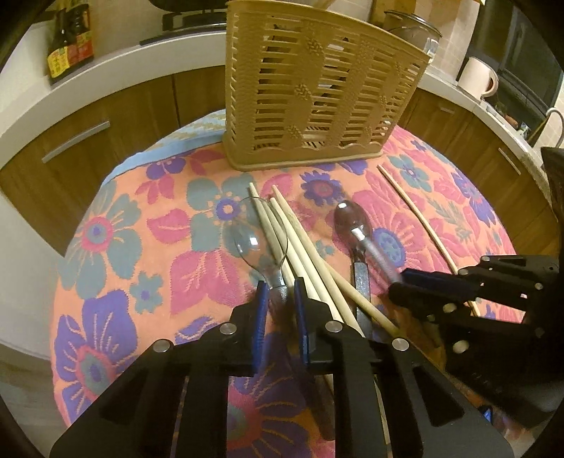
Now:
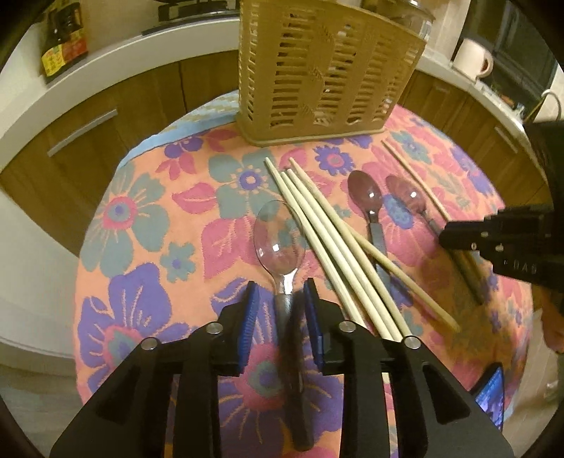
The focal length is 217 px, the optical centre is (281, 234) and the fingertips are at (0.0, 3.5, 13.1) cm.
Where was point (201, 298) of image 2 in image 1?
[166, 333]
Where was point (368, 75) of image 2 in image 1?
[364, 94]
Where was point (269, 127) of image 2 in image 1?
[253, 150]
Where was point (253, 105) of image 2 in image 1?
[235, 126]
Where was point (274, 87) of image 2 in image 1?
[257, 107]
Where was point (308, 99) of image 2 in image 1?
[296, 120]
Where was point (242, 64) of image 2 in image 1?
[227, 81]
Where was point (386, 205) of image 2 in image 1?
[376, 240]
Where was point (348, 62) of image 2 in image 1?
[341, 80]
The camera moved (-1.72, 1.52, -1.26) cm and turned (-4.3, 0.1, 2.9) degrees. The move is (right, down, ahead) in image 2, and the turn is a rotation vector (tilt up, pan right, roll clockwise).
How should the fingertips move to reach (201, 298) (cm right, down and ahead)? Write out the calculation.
In image 1: (166, 333)
Lens distortion: too large to triangulate
Estimated depth ≈ 12.5 cm
Right of the camera ≈ -5.0 cm
Down from the camera ≈ 4.0 cm
From the fingertips = (right, down, depth) − fingertips = (-5.0, 4.0, 12.5) − (0.0, 3.5, 13.1) = (-5.0, 0.5, -0.6) cm
Between the fingers? maybe
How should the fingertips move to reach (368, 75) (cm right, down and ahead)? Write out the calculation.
In image 1: (364, 94)
Lens distortion: too large to triangulate
Estimated depth ≈ 15.1 cm
Right of the camera ≈ 8.2 cm
Down from the camera ≈ -15.0 cm
From the fingertips = (right, down, depth) − fingertips = (8.2, -15.0, 15.1) − (0.0, 3.5, 13.1) = (8.2, -18.5, 2.0) cm
Between the fingers? no
